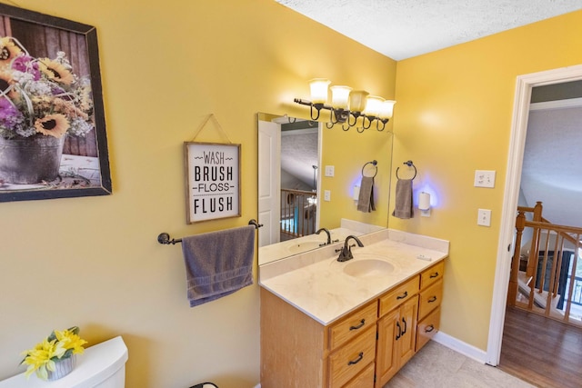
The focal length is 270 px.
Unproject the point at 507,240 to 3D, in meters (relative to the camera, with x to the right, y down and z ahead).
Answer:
(1.53, 0.33, 1.91)

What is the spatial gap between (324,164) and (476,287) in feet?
4.98

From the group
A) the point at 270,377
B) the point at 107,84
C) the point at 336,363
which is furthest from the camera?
the point at 270,377

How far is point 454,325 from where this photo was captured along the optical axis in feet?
7.24

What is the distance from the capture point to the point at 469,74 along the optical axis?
1.99m

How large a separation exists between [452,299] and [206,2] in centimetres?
264

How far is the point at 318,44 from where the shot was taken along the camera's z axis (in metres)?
1.77

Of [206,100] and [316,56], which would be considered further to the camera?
[316,56]

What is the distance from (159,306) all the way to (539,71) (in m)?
2.61

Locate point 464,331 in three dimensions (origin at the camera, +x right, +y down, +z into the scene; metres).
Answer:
(1.38, 1.10, 2.15)

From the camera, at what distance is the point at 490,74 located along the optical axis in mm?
1900

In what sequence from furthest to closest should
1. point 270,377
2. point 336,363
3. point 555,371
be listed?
point 555,371
point 270,377
point 336,363

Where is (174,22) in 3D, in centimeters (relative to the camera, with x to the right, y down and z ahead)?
(-52, -76, 120)

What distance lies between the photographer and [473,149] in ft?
6.59

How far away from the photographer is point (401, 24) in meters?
1.76

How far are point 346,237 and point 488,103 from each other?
1.41 m

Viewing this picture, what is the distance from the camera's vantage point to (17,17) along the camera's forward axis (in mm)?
877

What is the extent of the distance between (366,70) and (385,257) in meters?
1.47

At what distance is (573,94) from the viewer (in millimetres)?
2318

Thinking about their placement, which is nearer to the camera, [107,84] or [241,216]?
[107,84]

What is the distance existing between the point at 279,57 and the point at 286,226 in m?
1.05

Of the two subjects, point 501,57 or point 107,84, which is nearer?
point 107,84

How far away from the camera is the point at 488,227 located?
1984 millimetres
